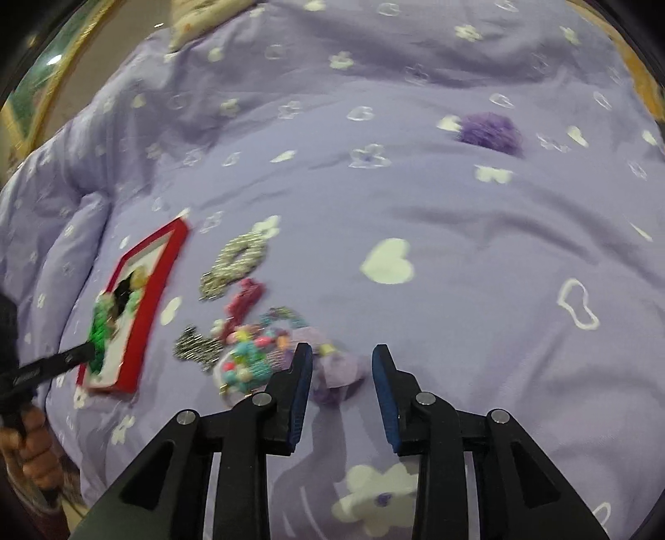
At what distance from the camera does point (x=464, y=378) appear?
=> 4.5 inches
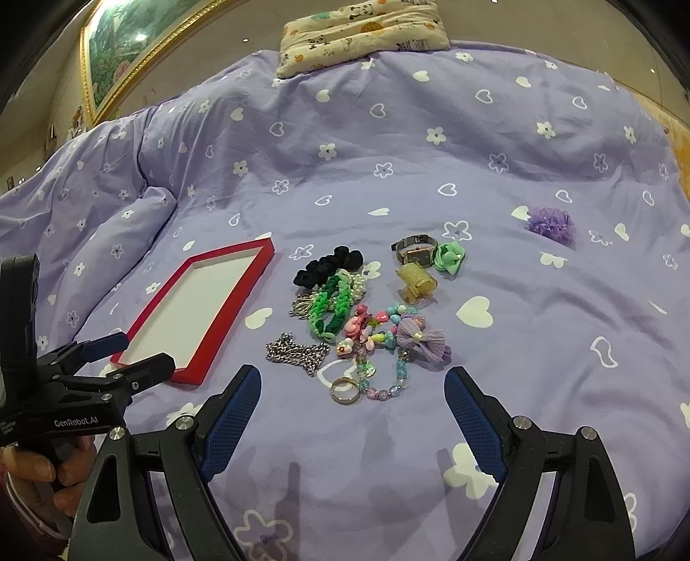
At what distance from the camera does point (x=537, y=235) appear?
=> 11.4 inches
